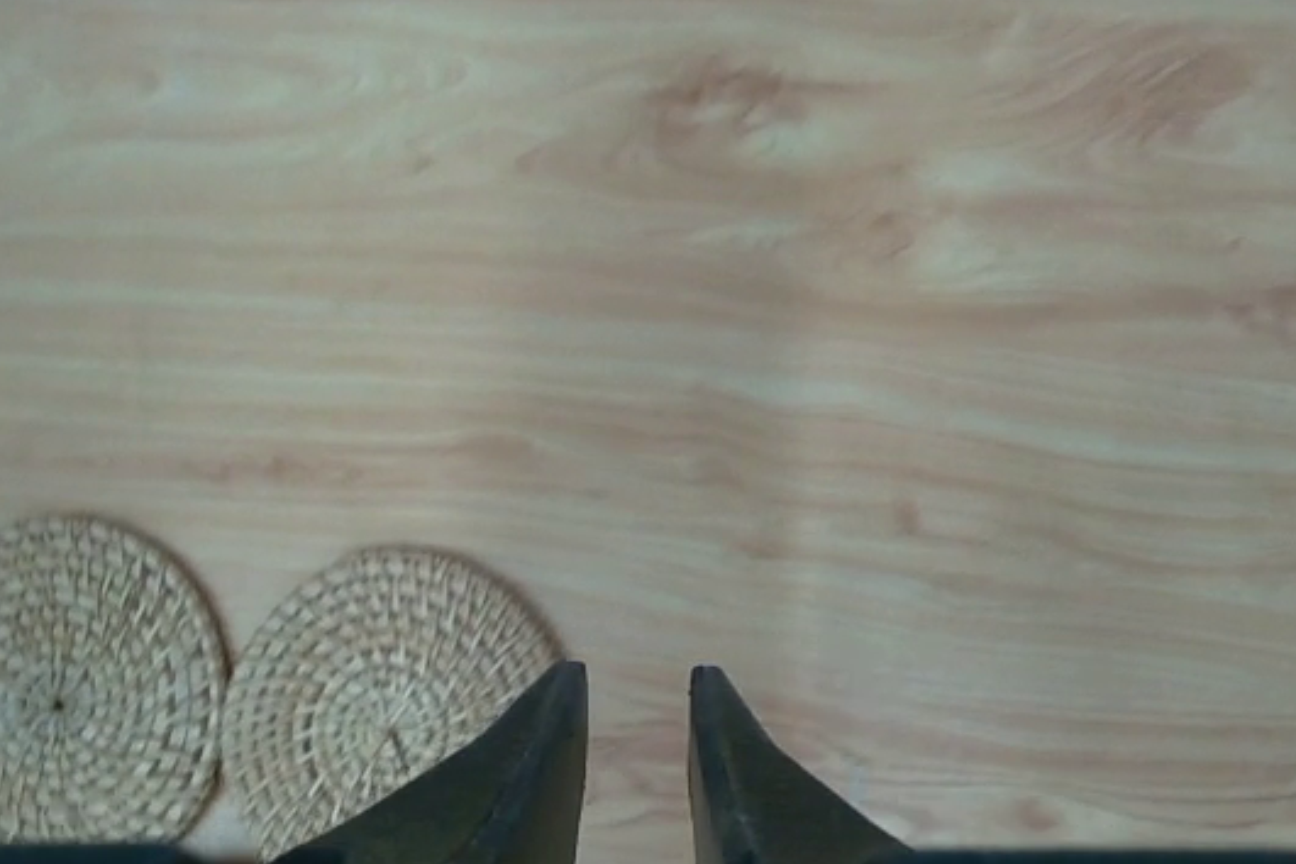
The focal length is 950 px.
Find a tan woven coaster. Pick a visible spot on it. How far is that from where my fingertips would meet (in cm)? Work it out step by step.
Where the fingertips would meet: pixel (635, 690), depth ≈ 14.9 cm
Tan woven coaster: pixel (394, 657), depth ≈ 26.0 cm
Forward = object depth - fingertip depth = 26.0 - 14.9 = 11.1 cm
Right of the fingertips ≈ -7.1 cm
Down from the fingertips ≈ 0.6 cm
Total distance = √(forward² + right² + down²) = √(11.1² + (-7.1)² + 0.6²) = 13.2 cm
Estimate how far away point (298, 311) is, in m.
0.271
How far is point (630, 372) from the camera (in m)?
0.259
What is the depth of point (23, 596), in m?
0.272
